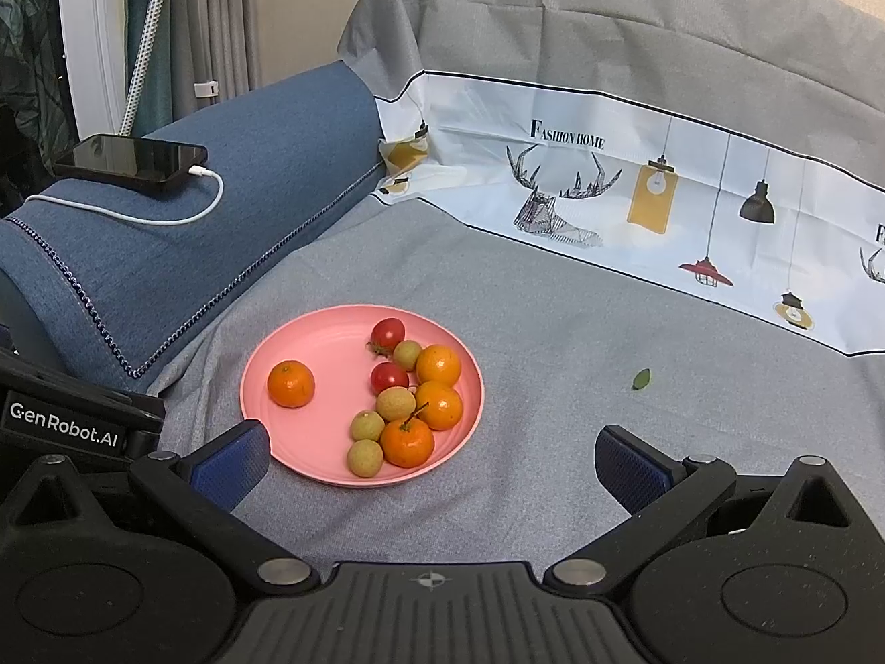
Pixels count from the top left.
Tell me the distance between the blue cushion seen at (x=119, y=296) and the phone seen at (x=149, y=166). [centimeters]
12.5 cm
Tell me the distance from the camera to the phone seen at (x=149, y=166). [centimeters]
38.1 cm
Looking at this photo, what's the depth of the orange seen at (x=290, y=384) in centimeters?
38.5 cm
